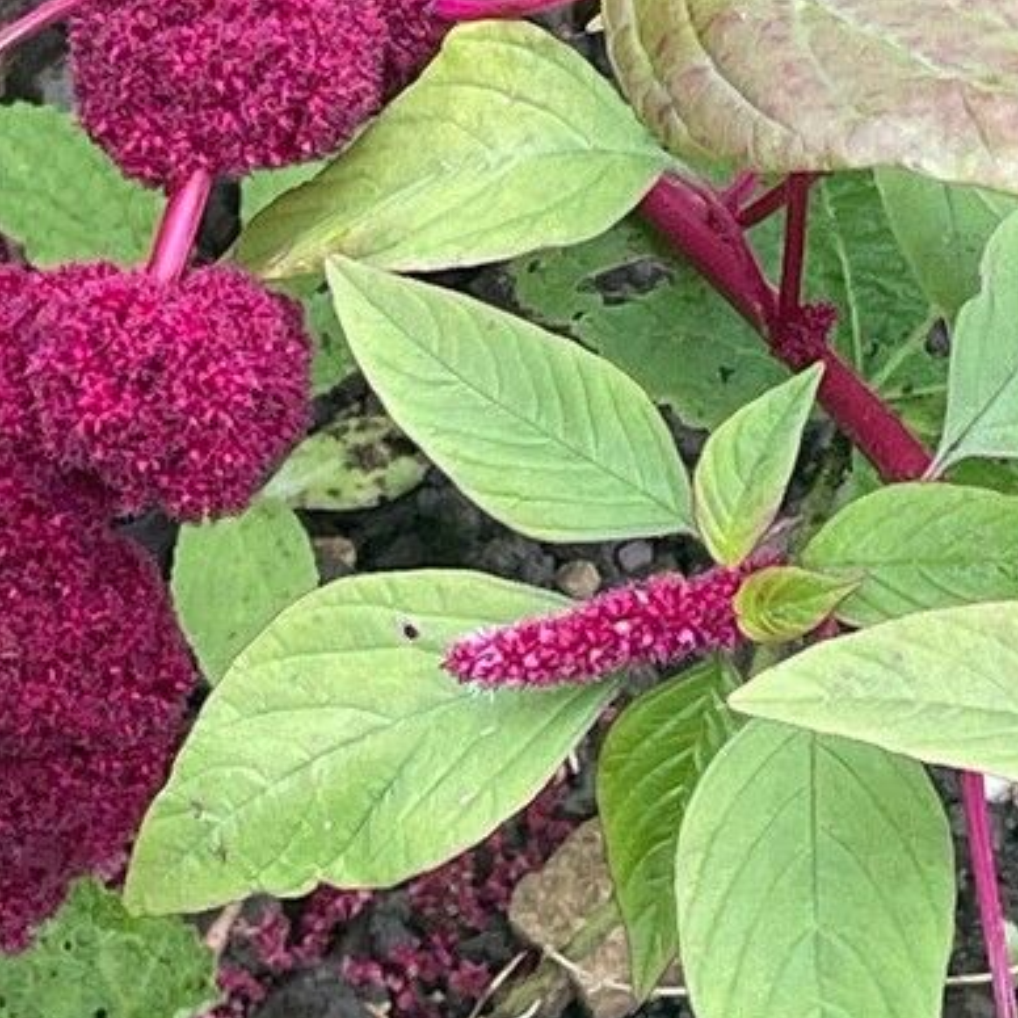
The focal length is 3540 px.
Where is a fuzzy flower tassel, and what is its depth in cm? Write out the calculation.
Location: (607, 633)
Edges: (444, 667), (730, 604)
Size in the image = sqrt((730 - 444)**2 + (667 - 604)**2) = 293 px
Actual size ~ 4.8 cm
Depth = focal length * actual size / size in the image = 3540 * 4.8 / 293 = 58.0 cm
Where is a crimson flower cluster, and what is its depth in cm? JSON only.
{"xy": [56, 560], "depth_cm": 65.5}
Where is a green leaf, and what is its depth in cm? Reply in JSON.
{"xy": [861, 59], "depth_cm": 56.1}
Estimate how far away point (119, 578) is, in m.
0.664
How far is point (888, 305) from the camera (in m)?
0.795
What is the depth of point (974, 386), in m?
0.637
